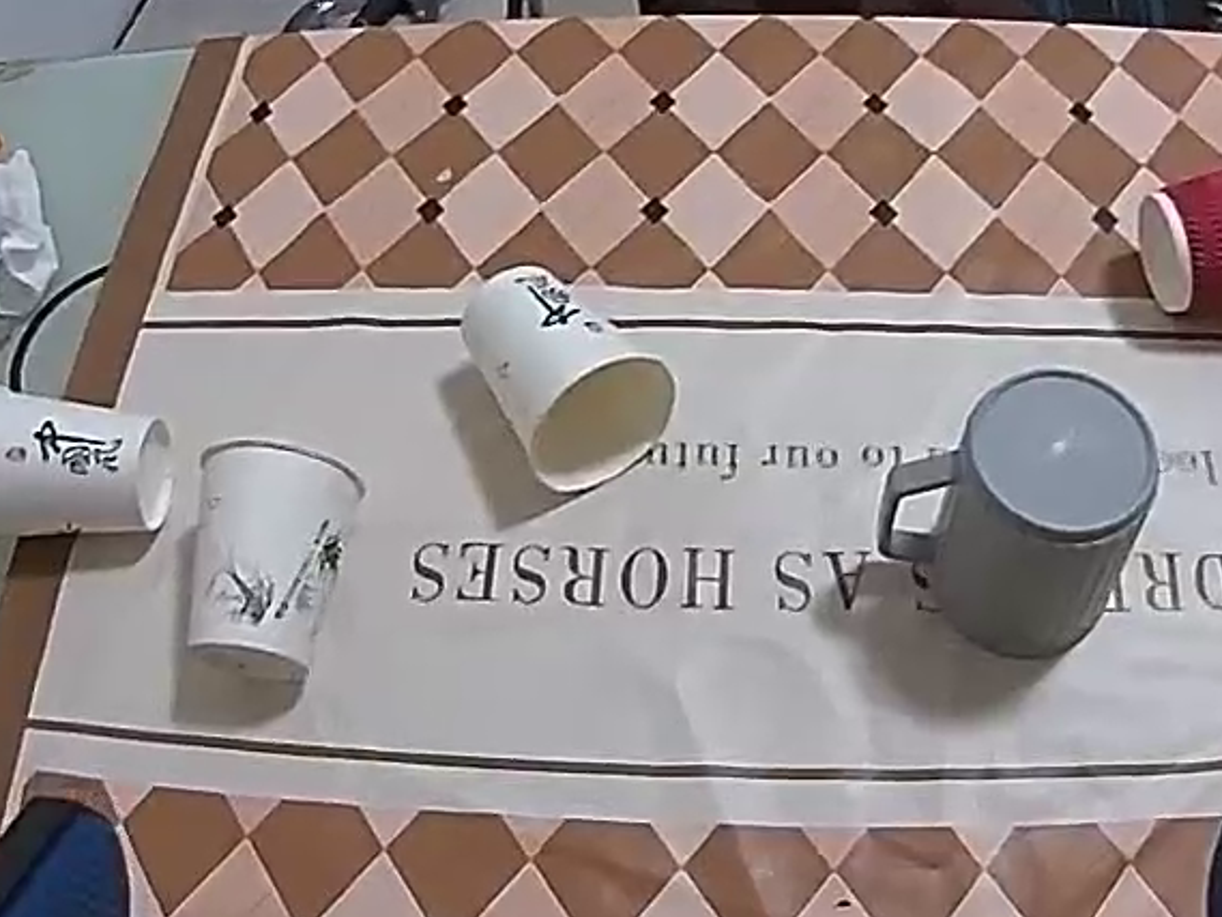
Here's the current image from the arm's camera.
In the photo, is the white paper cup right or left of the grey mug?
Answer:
Left.
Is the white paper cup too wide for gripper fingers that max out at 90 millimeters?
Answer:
No.
